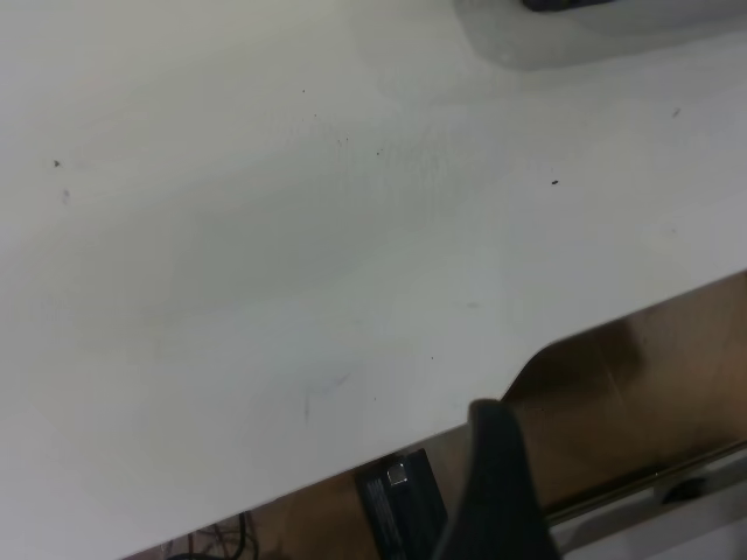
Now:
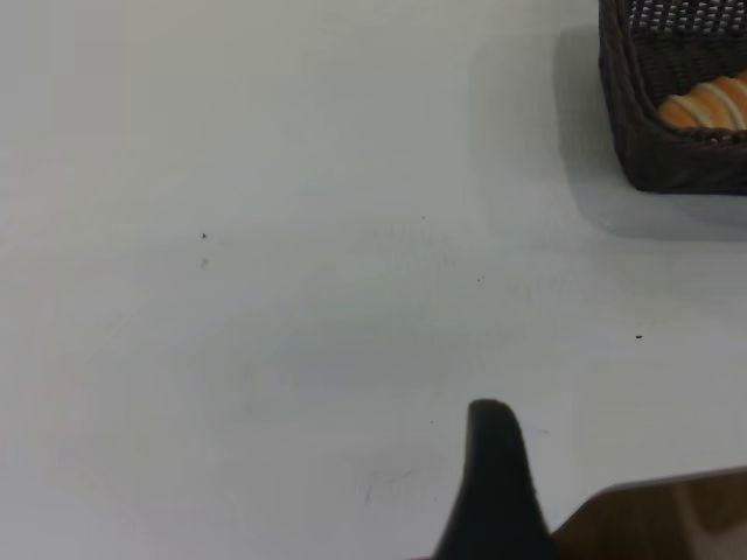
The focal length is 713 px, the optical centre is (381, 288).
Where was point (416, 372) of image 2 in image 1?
[332, 271]
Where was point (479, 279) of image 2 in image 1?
[379, 152]
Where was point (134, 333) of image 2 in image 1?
[11, 293]
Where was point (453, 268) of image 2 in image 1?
[349, 146]
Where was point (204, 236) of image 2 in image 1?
[57, 164]
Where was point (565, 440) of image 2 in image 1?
[497, 308]
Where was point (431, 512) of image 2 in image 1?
[376, 412]
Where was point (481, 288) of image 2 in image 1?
[383, 162]
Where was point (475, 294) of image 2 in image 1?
[378, 170]
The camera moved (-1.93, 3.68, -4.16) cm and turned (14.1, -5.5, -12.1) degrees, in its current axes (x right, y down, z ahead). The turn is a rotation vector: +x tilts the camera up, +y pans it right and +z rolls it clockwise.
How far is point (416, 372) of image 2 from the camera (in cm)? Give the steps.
Same point in image 1: (332, 271)
Lens distortion: small
With the camera's turn undone = (332, 271) rotated by (-14.1, 5.5, 12.1) degrees = (386, 445)
Parallax in y = 445 − 372 = 73 px
Pixels from centre = 445 − 288 = 157 px
Depth = (focal length × move down − pixels from centre × move ahead) ÷ parallax = (713 × 3.68 − 157 × (-4.16)) ÷ 73 = (2623.84 − (-653.12)) ÷ 73 = 3276.96 ÷ 73 = 44.9 cm
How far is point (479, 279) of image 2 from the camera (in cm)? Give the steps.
Same point in image 1: (379, 152)
Lens distortion: small
With the camera's turn undone = (379, 152) rotated by (-14.1, 5.5, 12.1) degrees = (457, 337)
Parallax in y = 337 − 279 = 58 px
Pixels from centre = 337 − 288 = 49 px
Depth = (focal length × move down − pixels from centre × move ahead) ÷ parallax = (713 × 3.68 − 49 × (-4.16)) ÷ 58 = (2623.84 − (-203.84)) ÷ 58 = 2827.68 ÷ 58 = 48.8 cm
